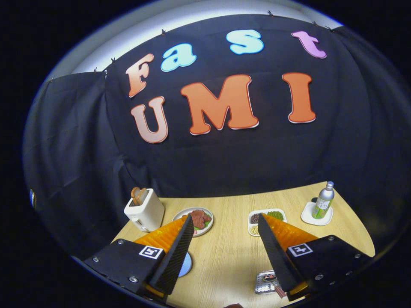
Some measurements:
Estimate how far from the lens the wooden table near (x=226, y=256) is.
349 millimetres
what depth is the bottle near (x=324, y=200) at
314 millimetres
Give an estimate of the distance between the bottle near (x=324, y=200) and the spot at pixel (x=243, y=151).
464 millimetres
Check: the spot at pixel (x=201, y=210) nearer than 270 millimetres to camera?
No
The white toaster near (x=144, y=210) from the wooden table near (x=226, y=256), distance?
385 millimetres
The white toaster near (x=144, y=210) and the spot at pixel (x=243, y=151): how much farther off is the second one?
174 millimetres
